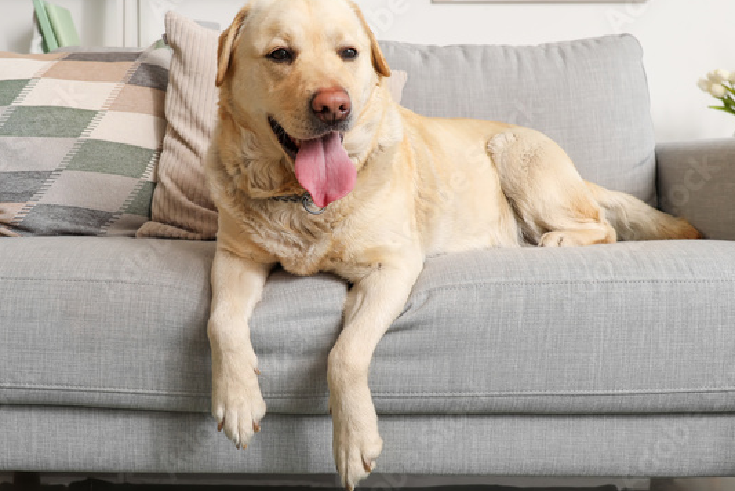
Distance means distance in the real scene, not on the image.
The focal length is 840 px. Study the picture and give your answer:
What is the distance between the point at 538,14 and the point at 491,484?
2.37m

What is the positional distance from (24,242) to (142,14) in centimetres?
227

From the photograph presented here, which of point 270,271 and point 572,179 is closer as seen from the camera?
point 270,271

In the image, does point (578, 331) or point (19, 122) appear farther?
point (19, 122)

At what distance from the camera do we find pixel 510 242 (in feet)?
6.34

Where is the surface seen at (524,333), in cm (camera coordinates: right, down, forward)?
(25, 14, 137)

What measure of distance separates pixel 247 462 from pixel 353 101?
0.62 meters

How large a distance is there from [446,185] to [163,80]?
0.74m

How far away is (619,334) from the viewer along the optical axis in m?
1.37

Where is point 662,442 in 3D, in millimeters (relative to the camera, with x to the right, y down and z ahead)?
(478, 319, 1420)

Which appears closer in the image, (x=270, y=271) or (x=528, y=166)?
(x=270, y=271)

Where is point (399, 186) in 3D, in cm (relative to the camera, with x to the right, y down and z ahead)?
(6, -11, 155)

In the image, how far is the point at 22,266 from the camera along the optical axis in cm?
139

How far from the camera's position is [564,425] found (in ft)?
4.65

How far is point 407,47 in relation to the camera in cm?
217

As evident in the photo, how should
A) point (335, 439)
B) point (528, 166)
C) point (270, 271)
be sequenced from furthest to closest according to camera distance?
point (528, 166), point (270, 271), point (335, 439)

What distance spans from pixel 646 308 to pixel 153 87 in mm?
1210

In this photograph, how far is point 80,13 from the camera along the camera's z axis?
359 cm

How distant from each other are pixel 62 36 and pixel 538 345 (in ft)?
8.79

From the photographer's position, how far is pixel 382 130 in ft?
5.00

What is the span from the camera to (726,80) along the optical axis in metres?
3.29

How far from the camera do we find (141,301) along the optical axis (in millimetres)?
1359

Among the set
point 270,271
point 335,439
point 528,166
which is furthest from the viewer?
point 528,166
